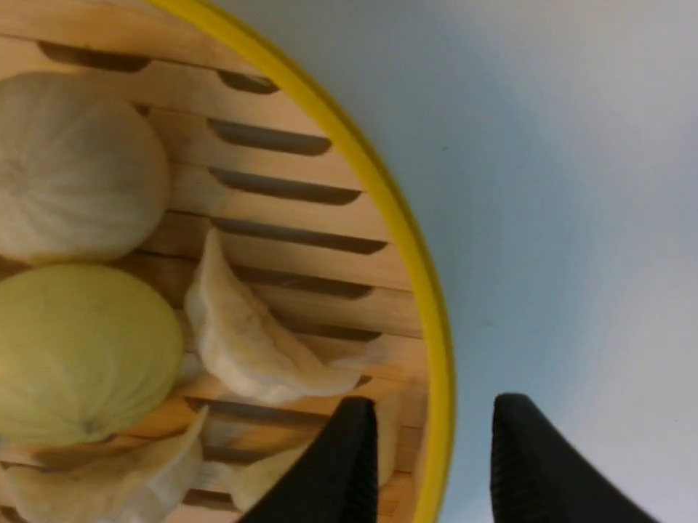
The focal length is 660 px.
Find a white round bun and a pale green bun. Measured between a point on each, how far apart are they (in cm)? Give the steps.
White round bun: at (51, 168), depth ≈ 15.8 cm
Pale green bun: at (61, 353), depth ≈ 16.1 cm
Difference across the image ≈ 4.5 cm
Depth difference = 16.1 − 15.8 = 0.3 cm
Straight-line distance = √(difference across the image² + depth difference²) = √(4.5² + 0.3²) = 4.5 cm
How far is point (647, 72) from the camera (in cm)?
21.4
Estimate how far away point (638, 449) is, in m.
0.232
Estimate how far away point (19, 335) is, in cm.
15.9
